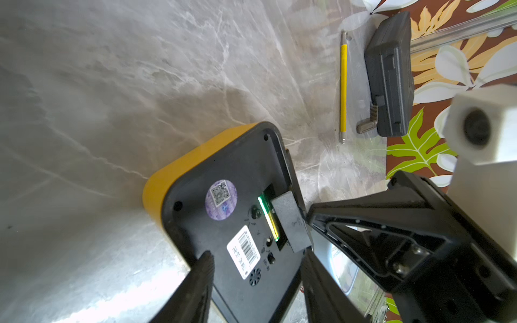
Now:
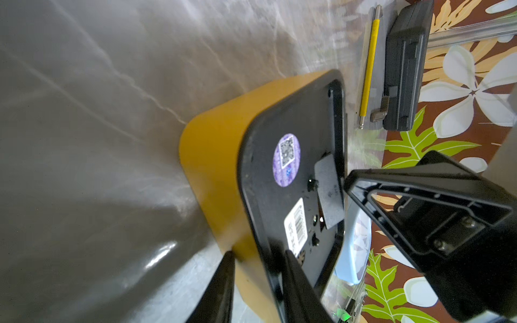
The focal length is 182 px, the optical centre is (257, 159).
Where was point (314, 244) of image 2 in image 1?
[271, 262]
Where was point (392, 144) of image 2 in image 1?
[394, 148]
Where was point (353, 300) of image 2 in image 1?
[370, 316]
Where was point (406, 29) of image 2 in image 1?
[380, 44]
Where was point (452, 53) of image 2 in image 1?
[443, 53]
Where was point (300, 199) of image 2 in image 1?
[245, 227]
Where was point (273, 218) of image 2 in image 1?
[212, 244]
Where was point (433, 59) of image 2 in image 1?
[424, 61]
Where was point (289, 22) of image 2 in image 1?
[239, 80]
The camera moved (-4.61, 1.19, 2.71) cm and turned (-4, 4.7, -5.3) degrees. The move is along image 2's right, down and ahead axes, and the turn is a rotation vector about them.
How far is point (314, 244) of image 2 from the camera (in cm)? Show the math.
Match in image 1: (271, 262)
Lens distortion: small, but non-square pixels can throw off triangulation
Depth ≈ 12.1 cm
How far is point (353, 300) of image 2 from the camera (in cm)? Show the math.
Match in image 1: (370, 316)
Lens distortion: small, but non-square pixels can throw off triangulation
Depth ≈ 52.1 cm
